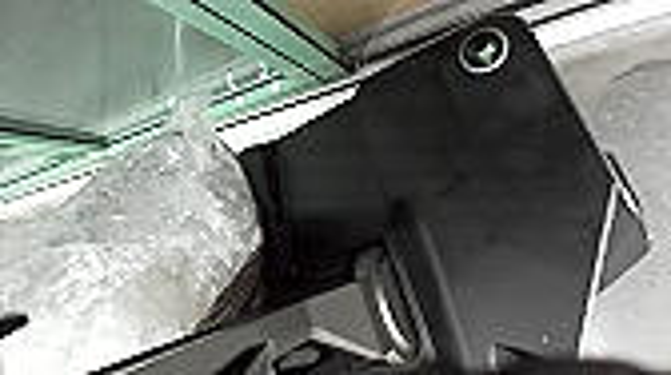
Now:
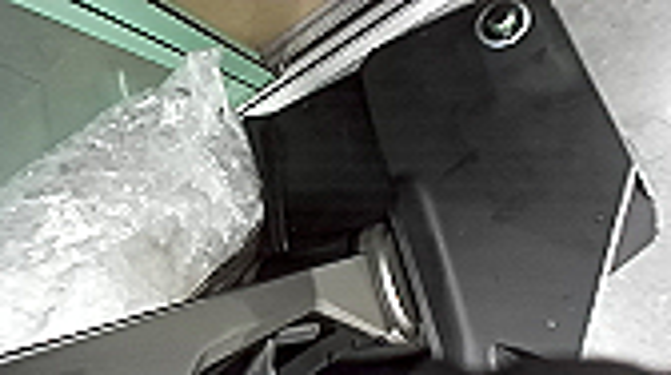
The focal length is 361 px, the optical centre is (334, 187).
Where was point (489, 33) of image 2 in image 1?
[471, 62]
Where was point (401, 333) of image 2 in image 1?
[398, 352]
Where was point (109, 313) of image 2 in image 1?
[125, 344]
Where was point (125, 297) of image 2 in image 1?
[139, 327]
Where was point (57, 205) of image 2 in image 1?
[77, 250]
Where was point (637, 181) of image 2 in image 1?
[619, 198]
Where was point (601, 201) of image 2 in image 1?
[585, 218]
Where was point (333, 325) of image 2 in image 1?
[329, 349]
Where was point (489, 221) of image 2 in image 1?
[480, 241]
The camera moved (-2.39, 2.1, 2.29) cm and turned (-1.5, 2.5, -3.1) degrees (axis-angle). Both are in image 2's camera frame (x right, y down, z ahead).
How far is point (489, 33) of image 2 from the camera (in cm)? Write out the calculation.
In image 1: (471, 62)
Lens distortion: small
Corrected for the turn = (471, 62) rotated by (1.5, -2.5, 3.1) degrees = (461, 61)
Disparity in x = 461 − 489 = -28 px
Pixels from centre = 461 − 334 = 127 px
Depth = (focal length × move right − pixels from centre × move ahead) ÷ disparity = (361 × (-2.39) − 127 × 2.29) ÷ (-28) = (-862.79 − 290.83) ÷ (-28) = -1153.62 ÷ (-28) = 41.2 cm
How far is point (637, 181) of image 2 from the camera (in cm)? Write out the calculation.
In image 1: (619, 198)
Lens distortion: small
Corrected for the turn = (619, 198) rotated by (1.5, -2.5, 3.1) degrees = (593, 203)
Disparity in x = 593 − 637 = -44 px
Pixels from centre = 593 − 334 = 259 px
Depth = (focal length × move right − pixels from centre × move ahead) ÷ disparity = (361 × (-2.39) − 259 × 2.29) ÷ (-44) = (-862.79 − 593.11) ÷ (-44) = -1455.9 ÷ (-44) = 33.1 cm
